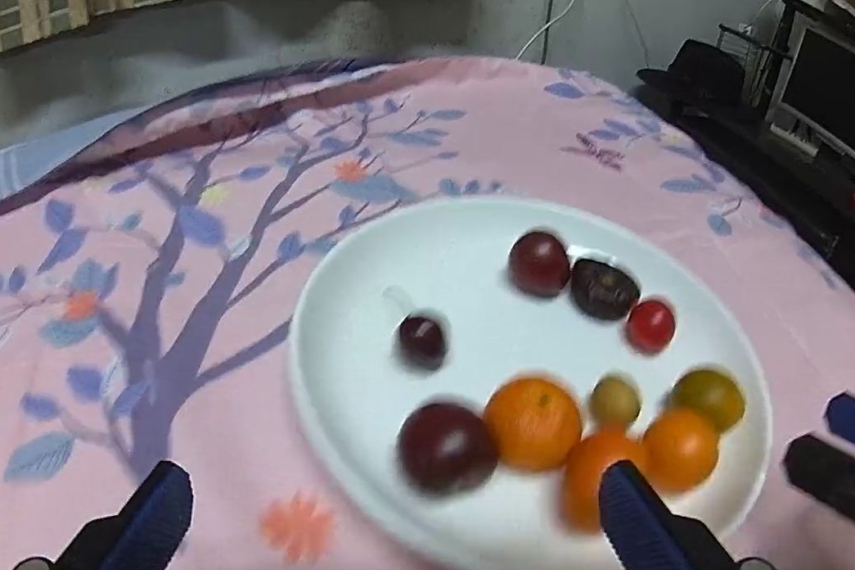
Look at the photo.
If the white plate at <467, 280> had to go to where the dark cherry at <422, 341> is, what would the move be in the camera's left/right, up/down and forward/back directions? Give it in inches. Count right and up and forward as positive.
=> [-1.2, -1.4, -2.5]
Is the dark cherry narrow enough for the jaws at an opening of 1.6 inches?
=> Yes.
In this photo, which way must the dark cherry travel vertically to reach the TV stand at <758, 155>: up or down?
=> up
From the camera's view, to reach the white plate at <467, 280>, which way must the TV stand at <758, 155> travel horizontally?
=> left
Given the location of the white plate at <467, 280>, what camera-frame translation (left/right, up/down, forward/back) would bring the red cherry tomato at <651, 325> to it? Give it in inches. Positive means right and up and forward.
=> [-4.1, 1.1, 1.6]
